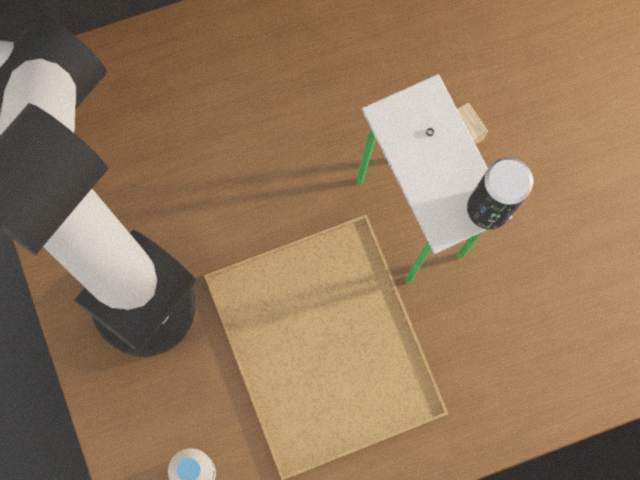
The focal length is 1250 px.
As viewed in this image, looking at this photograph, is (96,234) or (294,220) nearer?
(96,234)

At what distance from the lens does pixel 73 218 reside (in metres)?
1.333

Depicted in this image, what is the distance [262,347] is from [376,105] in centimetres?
40.9

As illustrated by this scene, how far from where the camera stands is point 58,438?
2581 millimetres

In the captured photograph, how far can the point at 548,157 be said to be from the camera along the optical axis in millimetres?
1818

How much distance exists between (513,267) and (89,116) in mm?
644

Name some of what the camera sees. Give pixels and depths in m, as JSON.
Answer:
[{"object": "bottle", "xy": [191, 466], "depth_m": 1.561}]

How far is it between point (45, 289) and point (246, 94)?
400 mm

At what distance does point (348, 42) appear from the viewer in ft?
6.046

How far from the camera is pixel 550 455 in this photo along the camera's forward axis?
2617mm

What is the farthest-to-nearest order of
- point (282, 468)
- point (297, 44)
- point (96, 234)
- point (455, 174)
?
point (297, 44)
point (282, 468)
point (455, 174)
point (96, 234)

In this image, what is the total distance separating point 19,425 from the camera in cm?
258.3

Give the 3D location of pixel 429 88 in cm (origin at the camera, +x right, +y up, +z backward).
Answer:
(13.3, 18.4, -152.6)

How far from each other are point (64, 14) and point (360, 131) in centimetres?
44.9

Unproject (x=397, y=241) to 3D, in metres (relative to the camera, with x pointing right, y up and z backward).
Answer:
(0.110, -0.002, -1.781)

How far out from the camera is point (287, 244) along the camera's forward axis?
176.1cm

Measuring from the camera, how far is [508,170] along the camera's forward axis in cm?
136.8

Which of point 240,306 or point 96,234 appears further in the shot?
point 240,306
